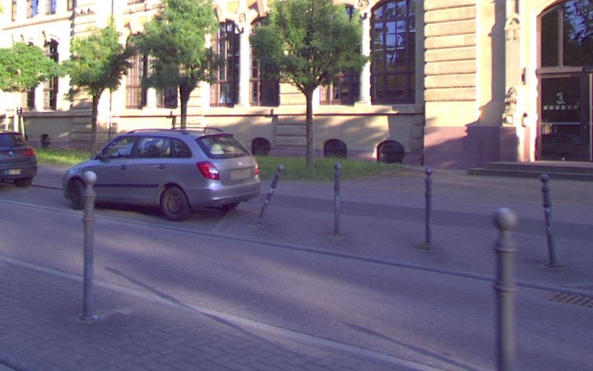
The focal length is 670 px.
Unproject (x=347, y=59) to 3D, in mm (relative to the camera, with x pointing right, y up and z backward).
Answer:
(1386, 3343, -18088)

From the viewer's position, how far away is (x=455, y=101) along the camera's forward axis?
826 inches

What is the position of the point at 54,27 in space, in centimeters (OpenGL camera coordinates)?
(-1242, 780, -3249)

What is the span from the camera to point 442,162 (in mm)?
21320

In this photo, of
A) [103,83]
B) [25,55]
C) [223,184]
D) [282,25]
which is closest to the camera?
[223,184]

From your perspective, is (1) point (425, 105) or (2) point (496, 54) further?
(1) point (425, 105)

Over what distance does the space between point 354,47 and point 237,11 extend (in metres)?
10.4

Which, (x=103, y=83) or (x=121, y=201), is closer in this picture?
(x=121, y=201)

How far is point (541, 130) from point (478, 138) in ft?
5.70

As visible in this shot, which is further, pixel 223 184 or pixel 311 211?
pixel 311 211

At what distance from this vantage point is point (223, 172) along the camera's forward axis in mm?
11013

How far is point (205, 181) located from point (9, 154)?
6.74 meters

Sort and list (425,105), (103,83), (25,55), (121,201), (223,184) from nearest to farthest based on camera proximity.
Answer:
(223,184), (121,201), (425,105), (103,83), (25,55)

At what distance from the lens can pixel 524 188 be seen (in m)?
15.8

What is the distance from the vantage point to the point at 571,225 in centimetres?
1051

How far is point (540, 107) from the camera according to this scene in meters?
20.3

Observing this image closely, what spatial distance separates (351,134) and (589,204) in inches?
440

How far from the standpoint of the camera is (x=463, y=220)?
1094 cm

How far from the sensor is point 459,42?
20.7 meters

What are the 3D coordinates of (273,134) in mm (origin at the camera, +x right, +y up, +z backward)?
(-926, 1931, -25797)

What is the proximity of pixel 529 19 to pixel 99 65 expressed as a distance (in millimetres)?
14130

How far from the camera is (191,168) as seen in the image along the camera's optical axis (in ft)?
35.6

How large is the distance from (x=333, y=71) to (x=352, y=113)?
241 inches
